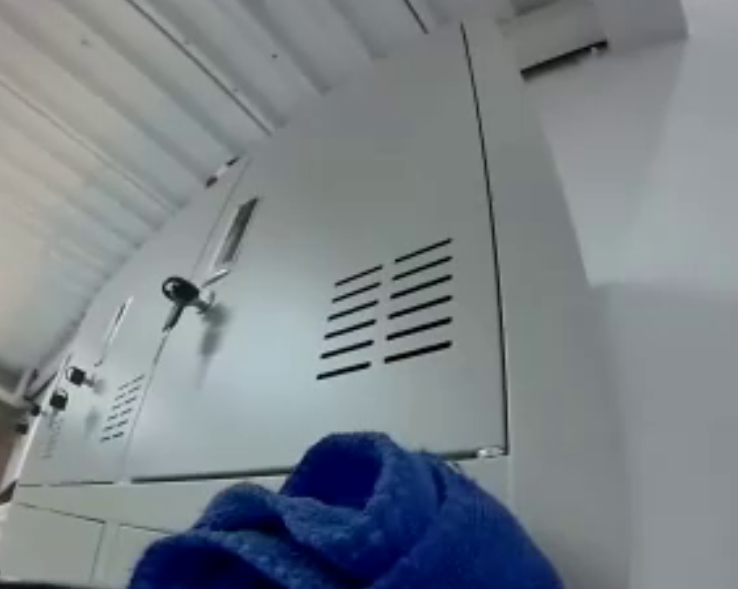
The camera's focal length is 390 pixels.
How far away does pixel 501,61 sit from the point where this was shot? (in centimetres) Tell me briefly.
Pixel 501,61 has a depth from the camera of 26.6 centimetres.
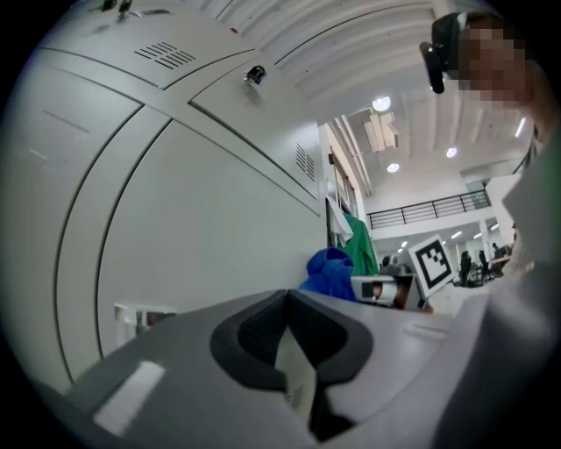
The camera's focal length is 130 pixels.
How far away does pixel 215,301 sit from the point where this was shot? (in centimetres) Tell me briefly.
Pixel 215,301 has a depth from the camera of 9.0 centimetres.
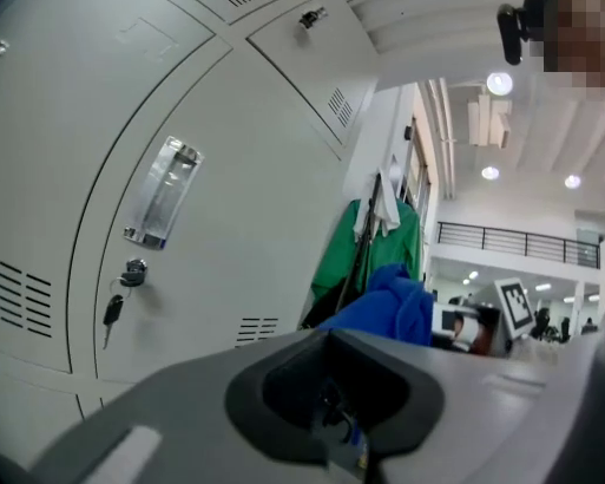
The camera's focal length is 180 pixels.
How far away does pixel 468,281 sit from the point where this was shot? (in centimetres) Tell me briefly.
Pixel 468,281 has a depth from the camera of 458.0 centimetres.
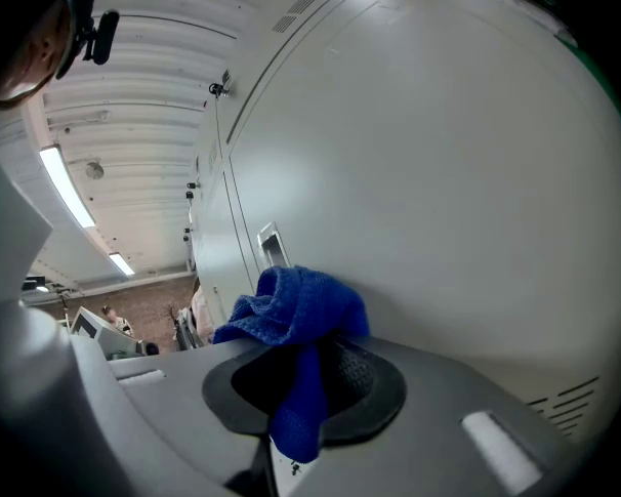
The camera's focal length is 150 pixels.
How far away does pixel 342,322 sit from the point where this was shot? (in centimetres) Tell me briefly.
Pixel 342,322 has a depth from the camera of 8.6 centimetres.
